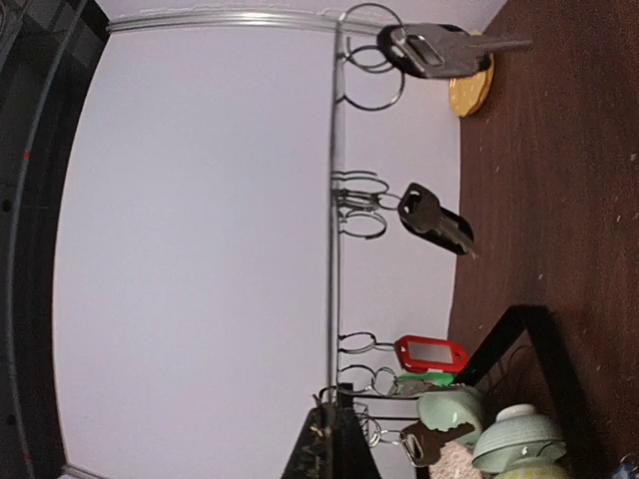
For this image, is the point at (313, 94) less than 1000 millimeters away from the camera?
Yes.
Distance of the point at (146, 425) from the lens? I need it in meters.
~0.644 meters.
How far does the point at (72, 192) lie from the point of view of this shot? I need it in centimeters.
~65.8 centimeters.
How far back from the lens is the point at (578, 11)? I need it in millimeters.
~282 millimeters.
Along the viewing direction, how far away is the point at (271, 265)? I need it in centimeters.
~67.5 centimeters.
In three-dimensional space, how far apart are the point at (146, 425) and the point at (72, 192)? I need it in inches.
~23.5 inches.
